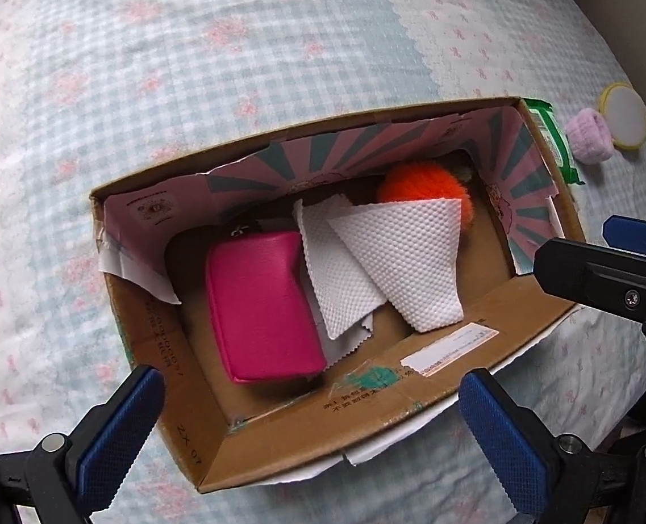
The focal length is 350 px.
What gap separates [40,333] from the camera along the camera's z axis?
0.223m

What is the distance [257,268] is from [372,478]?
0.207 metres

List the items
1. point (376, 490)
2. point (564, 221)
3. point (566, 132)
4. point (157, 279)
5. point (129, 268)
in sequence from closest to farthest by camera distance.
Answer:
point (129, 268), point (157, 279), point (564, 221), point (376, 490), point (566, 132)

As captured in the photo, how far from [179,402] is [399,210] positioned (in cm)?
19.1

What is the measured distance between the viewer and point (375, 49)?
322 mm

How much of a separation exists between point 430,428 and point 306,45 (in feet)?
1.265

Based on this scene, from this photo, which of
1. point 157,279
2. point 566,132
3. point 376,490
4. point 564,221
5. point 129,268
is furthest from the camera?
point 566,132

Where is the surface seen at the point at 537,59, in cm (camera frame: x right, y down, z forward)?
(31.6, -29.8, 37.7)

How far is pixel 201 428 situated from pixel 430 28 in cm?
46.2

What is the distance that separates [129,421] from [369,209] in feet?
0.681

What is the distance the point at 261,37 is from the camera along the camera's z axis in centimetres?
29.7

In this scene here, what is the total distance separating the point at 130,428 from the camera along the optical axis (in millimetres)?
84

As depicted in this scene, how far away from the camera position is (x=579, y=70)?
0.398 m

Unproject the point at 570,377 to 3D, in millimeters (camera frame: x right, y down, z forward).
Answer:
(289, 132, 315)

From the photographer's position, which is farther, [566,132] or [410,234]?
[566,132]

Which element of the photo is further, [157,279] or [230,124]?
[230,124]

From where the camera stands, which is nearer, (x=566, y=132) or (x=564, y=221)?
(x=564, y=221)

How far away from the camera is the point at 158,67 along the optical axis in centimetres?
27.3

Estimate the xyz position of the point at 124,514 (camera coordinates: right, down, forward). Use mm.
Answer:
(-176, 225, 213)

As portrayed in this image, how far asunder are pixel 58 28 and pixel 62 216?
0.252m

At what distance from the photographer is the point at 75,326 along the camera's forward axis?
0.233 metres

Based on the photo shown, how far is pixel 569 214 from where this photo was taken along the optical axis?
0.750 ft

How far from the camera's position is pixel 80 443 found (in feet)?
0.212
